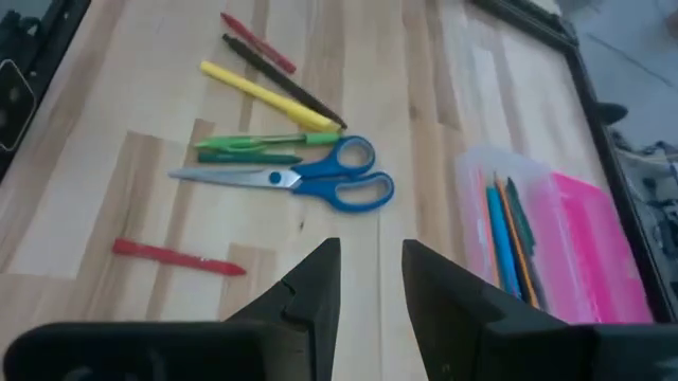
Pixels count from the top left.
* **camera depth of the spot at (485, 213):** 38.7 centimetres
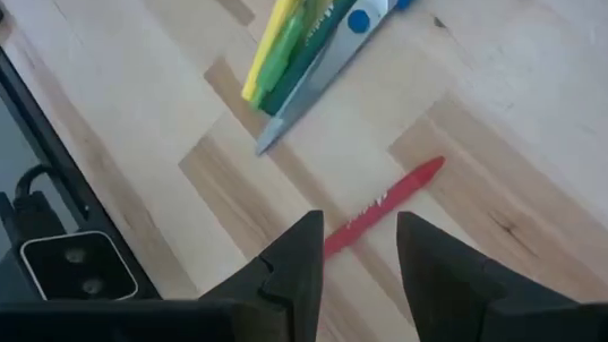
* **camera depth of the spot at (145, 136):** 21.5 centimetres
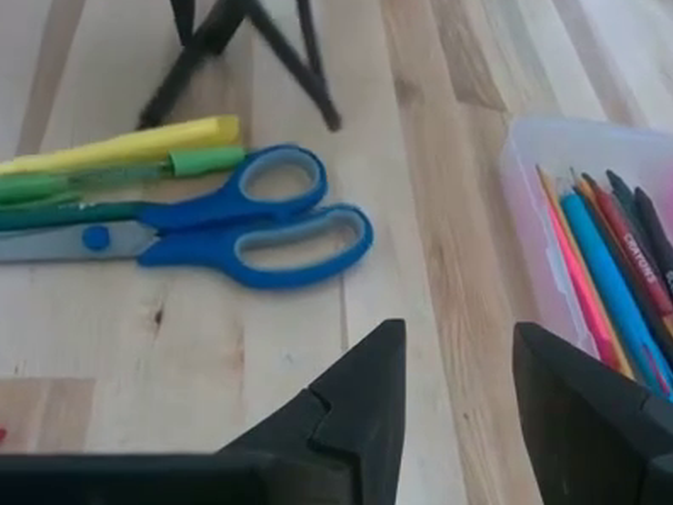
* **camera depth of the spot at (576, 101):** 39.7 centimetres
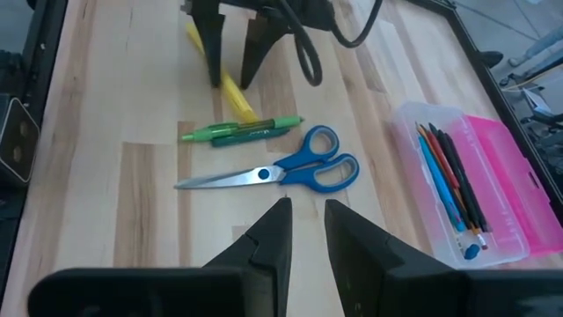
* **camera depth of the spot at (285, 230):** 7.8 centimetres
